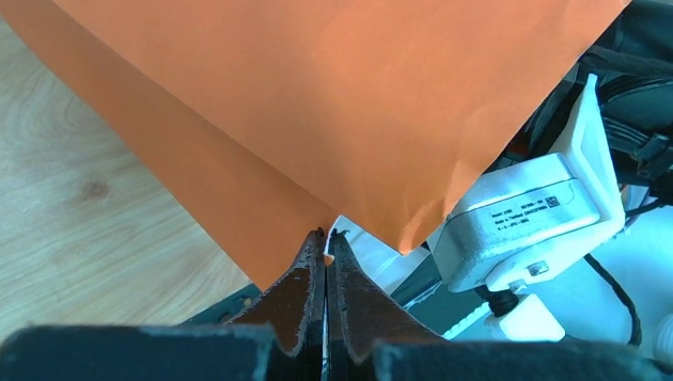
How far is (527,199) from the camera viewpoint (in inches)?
5.22

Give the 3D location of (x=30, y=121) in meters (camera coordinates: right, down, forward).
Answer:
(-0.190, -0.043, 0.281)

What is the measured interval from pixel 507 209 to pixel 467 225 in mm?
12

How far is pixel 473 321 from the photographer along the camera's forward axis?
0.48 m

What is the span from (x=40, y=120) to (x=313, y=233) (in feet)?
0.78

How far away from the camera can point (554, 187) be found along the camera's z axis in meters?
0.13

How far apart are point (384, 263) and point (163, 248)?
19.2cm

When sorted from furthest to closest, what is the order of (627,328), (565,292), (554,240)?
1. (627,328)
2. (565,292)
3. (554,240)

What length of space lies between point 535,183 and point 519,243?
0.061ft

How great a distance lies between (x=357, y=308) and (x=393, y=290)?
0.36 meters

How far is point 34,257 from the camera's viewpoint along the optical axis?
29.1cm

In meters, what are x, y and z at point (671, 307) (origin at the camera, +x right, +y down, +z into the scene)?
(0.492, 0.173, 0.679)

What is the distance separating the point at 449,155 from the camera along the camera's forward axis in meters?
0.11

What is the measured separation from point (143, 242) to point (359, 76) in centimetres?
26.4

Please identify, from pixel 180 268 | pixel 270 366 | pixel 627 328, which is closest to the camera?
pixel 270 366

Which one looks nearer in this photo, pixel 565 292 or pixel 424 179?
pixel 424 179

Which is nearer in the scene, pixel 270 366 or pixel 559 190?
pixel 270 366

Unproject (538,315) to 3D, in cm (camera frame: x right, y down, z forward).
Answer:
(7.0, 4.4, 16.1)

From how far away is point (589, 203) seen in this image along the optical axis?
131 mm

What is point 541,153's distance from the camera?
16.2 cm

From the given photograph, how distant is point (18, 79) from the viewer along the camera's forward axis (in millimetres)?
276

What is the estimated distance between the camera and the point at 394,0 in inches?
4.12

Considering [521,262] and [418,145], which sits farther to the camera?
[521,262]
